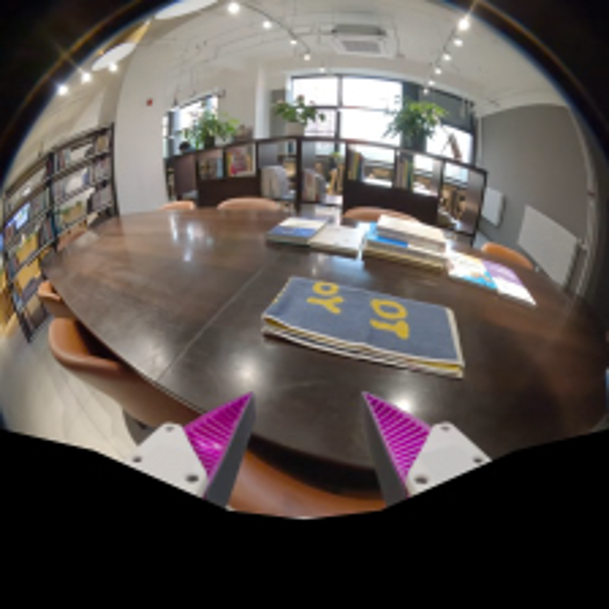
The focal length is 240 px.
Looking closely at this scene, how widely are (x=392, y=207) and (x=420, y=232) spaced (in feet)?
3.578

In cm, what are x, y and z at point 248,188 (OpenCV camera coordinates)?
(-51.3, -104.7, 195.1)

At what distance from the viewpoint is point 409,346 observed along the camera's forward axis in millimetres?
382

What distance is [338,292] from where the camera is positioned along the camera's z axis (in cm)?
51.1

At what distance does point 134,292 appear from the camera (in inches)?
20.33

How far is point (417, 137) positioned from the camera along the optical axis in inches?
51.93

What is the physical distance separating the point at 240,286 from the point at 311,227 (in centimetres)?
38.5

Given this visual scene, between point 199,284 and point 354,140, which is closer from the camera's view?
point 199,284

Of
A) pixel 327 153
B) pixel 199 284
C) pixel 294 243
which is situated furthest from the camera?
pixel 327 153

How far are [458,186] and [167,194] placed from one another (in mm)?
5910

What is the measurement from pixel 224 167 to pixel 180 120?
4.140 m

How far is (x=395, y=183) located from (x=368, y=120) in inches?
182.58

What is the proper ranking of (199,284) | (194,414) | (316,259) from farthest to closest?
(316,259) > (199,284) > (194,414)

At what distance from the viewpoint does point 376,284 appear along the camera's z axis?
55.6 centimetres

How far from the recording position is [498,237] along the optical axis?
3276 mm

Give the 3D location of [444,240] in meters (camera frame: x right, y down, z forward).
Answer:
(0.425, -0.192, 0.617)

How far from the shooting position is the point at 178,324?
42.3 cm

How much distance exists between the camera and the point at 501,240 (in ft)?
10.399

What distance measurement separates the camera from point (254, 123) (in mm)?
4633

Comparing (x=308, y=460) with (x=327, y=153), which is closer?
(x=308, y=460)

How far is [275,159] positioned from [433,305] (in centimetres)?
215.8

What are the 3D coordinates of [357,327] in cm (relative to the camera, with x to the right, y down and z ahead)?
(9.4, 4.3, 42.1)

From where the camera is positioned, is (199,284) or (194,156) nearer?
(199,284)
